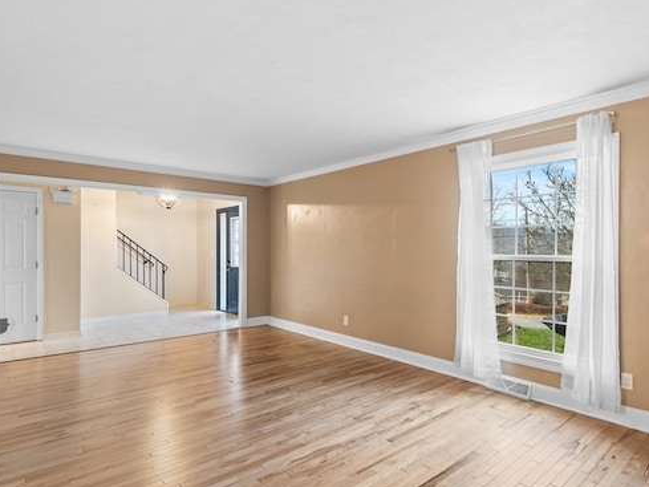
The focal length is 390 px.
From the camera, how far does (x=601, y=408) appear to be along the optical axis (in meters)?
2.92

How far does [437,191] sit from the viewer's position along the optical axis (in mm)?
4360

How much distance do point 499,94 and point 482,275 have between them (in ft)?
5.47

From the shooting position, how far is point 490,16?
81.9 inches

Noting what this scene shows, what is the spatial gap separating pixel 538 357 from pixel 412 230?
195cm

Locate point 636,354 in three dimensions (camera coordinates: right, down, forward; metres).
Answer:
(2.43, 0.87, 2.80)

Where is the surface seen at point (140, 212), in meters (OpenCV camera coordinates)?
(-4.21, -0.69, 9.39)

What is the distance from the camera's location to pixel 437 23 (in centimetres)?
217

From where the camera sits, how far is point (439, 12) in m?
2.07

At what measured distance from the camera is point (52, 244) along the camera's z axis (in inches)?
245

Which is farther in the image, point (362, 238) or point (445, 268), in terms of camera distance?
point (362, 238)

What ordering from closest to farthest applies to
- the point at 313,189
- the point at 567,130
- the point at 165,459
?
the point at 165,459, the point at 567,130, the point at 313,189

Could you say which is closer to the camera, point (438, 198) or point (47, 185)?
point (438, 198)

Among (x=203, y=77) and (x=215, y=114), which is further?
(x=215, y=114)

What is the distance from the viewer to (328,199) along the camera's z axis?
5990 millimetres

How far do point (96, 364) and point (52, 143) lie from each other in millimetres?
2689

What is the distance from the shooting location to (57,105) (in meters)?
3.63

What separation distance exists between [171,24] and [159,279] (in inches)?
323

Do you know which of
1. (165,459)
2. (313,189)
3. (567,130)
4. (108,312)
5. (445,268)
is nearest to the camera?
(165,459)

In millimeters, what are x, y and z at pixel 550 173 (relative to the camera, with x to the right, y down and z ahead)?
(2122, -659, 3503)

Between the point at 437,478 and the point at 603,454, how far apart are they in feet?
3.97

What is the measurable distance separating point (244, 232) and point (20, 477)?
16.1 feet

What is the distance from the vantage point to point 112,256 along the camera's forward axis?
8.33 meters
